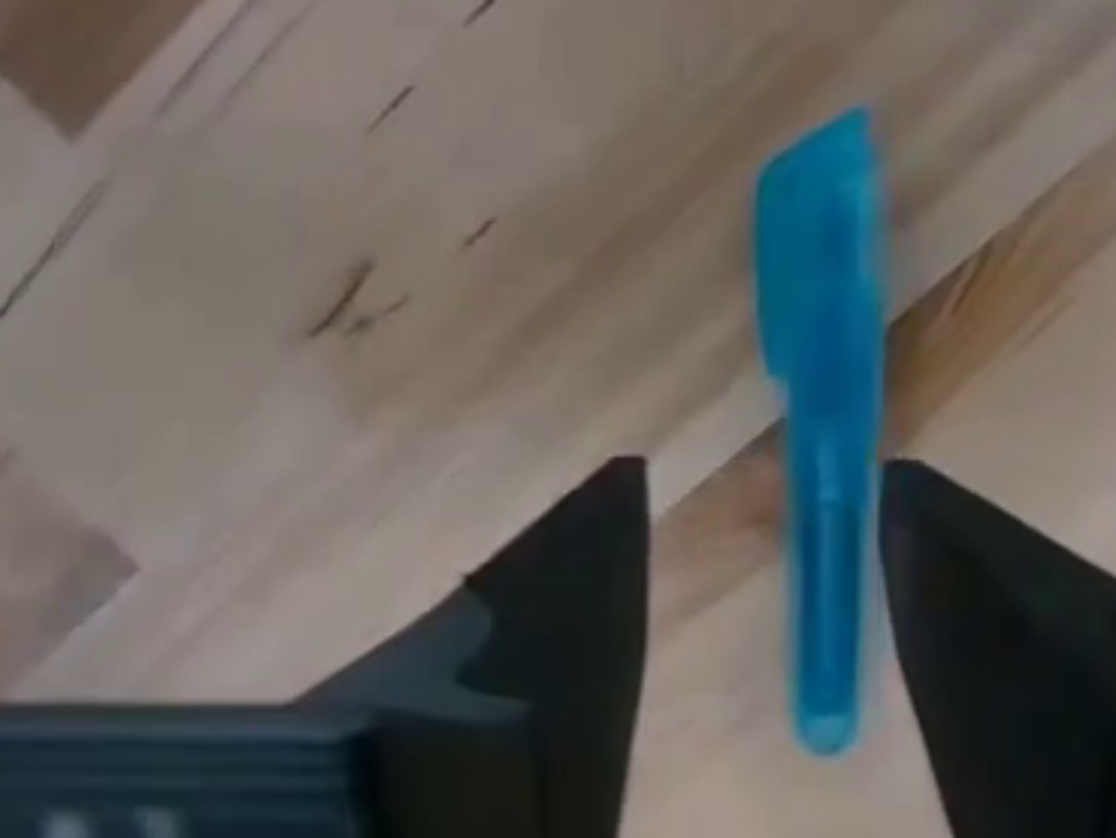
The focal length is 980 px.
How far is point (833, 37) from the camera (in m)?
0.121
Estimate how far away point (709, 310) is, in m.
0.131
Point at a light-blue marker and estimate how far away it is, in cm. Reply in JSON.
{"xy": [821, 364], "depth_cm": 12.6}
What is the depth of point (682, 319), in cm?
13.1
